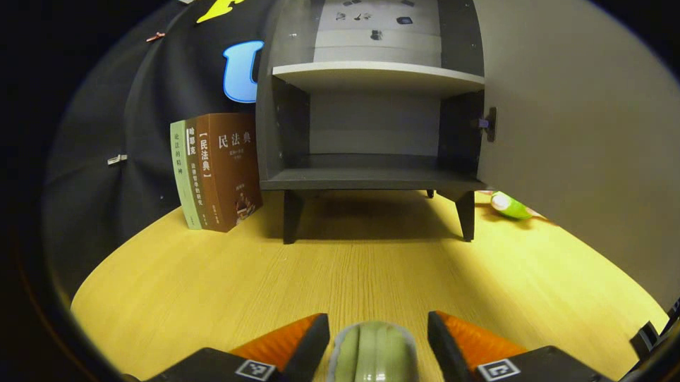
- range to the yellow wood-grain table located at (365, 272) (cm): 30.5
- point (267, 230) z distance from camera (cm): 44.8
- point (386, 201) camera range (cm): 58.5
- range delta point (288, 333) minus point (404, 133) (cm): -45.1
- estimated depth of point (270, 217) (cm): 51.8
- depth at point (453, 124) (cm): 43.9
